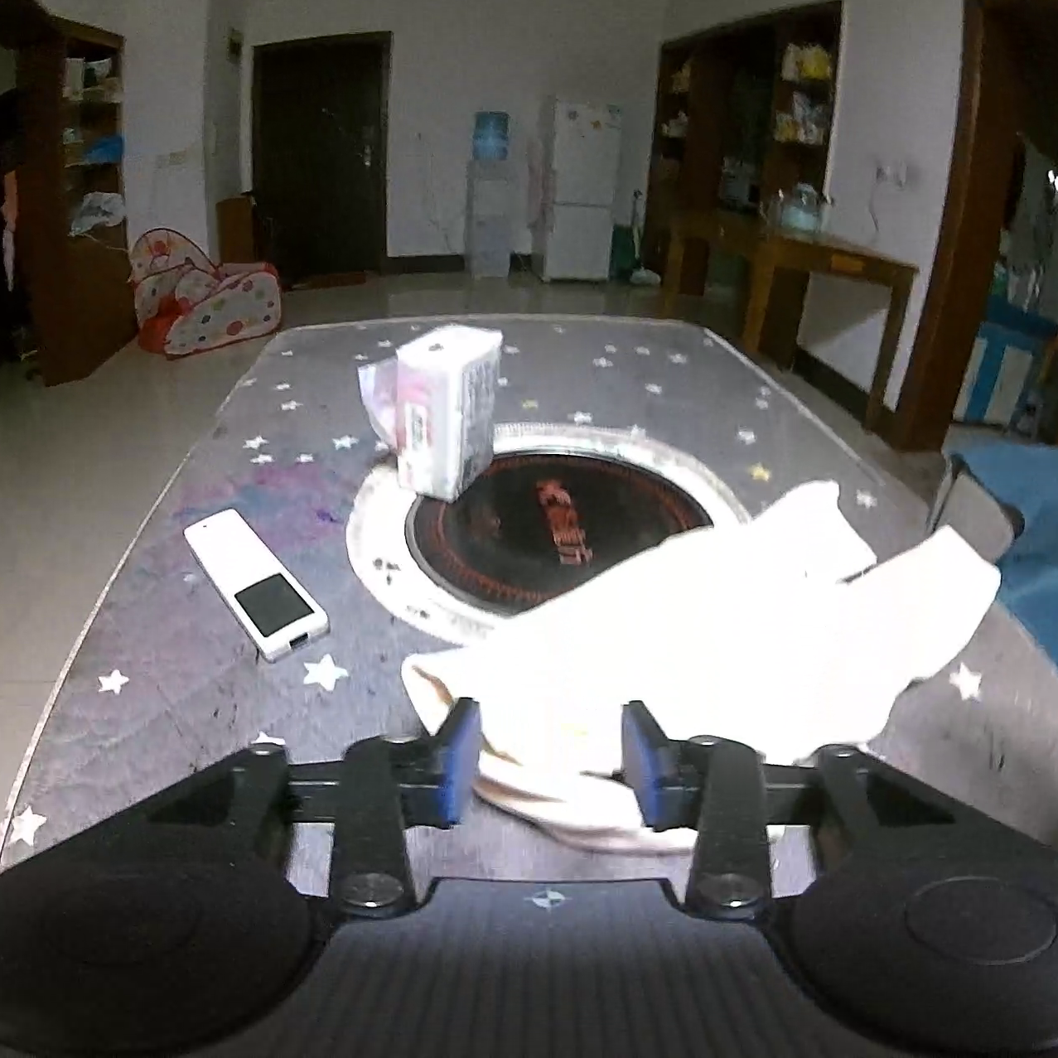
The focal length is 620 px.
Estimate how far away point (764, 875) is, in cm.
6.3
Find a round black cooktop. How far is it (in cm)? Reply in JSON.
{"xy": [557, 520], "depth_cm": 47.2}
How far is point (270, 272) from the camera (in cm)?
279.8
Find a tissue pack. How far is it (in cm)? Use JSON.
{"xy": [449, 413], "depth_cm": 43.7}
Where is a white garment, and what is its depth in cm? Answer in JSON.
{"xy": [714, 628], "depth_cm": 34.1}
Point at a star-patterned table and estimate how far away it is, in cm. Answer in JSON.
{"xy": [283, 446], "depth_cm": 54.4}
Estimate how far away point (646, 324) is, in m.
0.954
